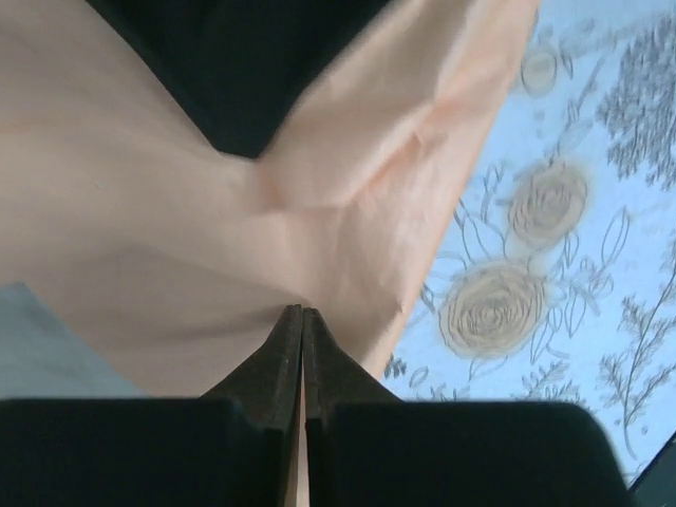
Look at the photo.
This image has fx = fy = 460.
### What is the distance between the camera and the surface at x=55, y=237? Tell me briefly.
The camera is 0.126 m from the surface at x=55, y=237.

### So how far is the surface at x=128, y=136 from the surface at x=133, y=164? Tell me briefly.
That's roughly 0.007 m.

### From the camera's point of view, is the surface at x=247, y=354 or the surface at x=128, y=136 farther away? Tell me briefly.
The surface at x=247, y=354 lies farther out.

